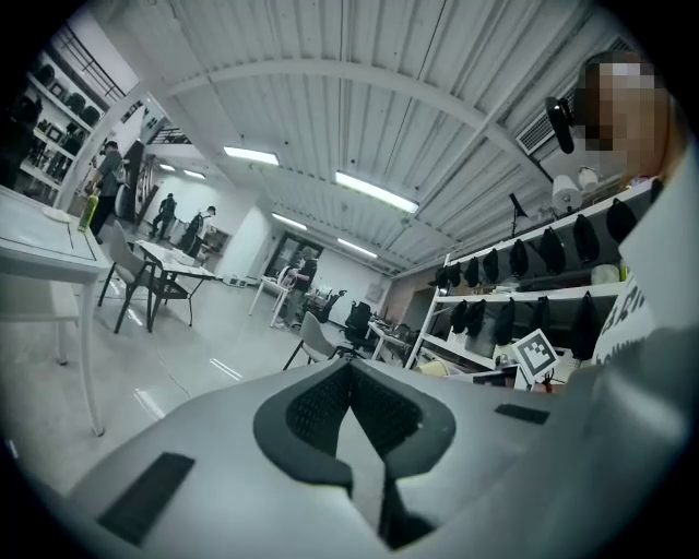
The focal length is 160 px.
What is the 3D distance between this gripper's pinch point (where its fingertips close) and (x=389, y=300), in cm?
523.8

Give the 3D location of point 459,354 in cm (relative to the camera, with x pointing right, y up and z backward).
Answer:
(82.3, -55.3, -101.5)

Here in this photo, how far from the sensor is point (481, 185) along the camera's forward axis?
1.556 meters

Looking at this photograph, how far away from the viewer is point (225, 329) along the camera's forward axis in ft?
6.145

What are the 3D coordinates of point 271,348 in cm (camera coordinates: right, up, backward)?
(-104.1, -96.2, -206.3)

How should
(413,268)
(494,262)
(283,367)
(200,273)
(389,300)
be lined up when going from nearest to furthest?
(494,262), (200,273), (283,367), (413,268), (389,300)

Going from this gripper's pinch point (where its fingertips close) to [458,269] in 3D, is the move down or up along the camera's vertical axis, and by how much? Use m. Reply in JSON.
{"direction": "up", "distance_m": 0.153}

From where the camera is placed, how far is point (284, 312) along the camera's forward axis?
396.7cm

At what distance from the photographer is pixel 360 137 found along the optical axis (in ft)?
5.634

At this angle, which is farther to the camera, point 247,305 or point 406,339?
point 247,305

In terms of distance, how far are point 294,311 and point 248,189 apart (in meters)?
3.758

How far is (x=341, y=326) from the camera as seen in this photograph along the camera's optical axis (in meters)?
4.891

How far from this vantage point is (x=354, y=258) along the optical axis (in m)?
5.073

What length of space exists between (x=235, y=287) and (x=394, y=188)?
16.066ft

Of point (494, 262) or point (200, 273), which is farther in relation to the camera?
point (200, 273)

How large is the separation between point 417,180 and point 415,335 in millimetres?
2331

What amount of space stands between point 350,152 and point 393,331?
339.5 centimetres

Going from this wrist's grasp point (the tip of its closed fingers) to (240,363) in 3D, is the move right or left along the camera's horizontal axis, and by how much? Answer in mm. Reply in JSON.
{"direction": "left", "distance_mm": 1084}

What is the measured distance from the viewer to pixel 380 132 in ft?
5.114

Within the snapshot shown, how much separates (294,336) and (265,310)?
4.306ft

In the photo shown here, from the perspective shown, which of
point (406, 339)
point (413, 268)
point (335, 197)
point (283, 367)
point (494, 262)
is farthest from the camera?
point (413, 268)

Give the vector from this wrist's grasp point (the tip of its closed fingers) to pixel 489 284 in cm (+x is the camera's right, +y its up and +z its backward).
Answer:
(119.9, 0.9, -103.3)

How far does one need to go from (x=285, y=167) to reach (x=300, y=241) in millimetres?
2395

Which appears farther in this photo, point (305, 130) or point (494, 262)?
point (305, 130)

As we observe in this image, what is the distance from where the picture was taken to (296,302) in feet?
10.175

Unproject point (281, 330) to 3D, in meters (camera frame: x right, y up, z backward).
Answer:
(-1.267, -0.986, -2.983)

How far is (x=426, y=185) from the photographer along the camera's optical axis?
79.40 inches
